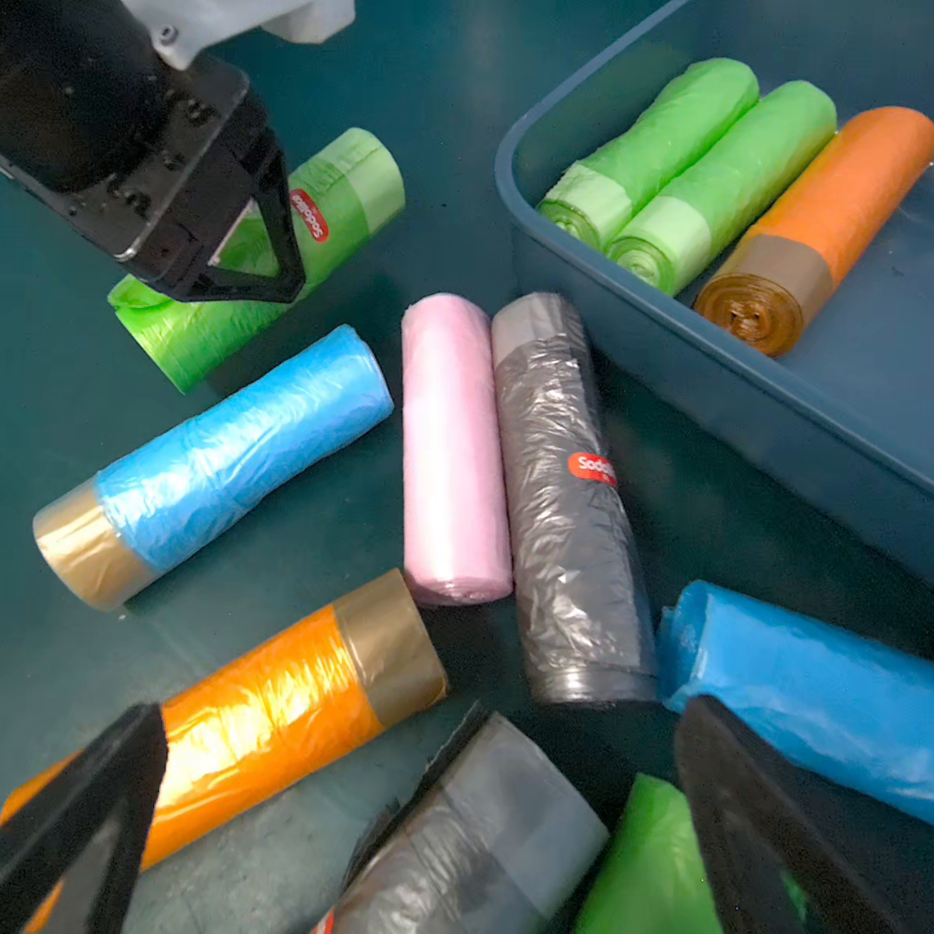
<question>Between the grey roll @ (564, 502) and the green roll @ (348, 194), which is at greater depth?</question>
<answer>the green roll</answer>
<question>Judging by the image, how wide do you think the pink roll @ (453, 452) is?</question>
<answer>41 millimetres</answer>
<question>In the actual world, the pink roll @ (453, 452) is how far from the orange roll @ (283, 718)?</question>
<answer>111 millimetres</answer>
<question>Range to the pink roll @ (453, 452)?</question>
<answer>216 millimetres</answer>
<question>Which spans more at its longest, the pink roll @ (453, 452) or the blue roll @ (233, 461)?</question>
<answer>the blue roll</answer>
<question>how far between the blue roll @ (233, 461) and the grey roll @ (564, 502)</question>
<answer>136 millimetres</answer>
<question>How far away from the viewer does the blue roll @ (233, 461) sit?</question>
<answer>225 millimetres</answer>
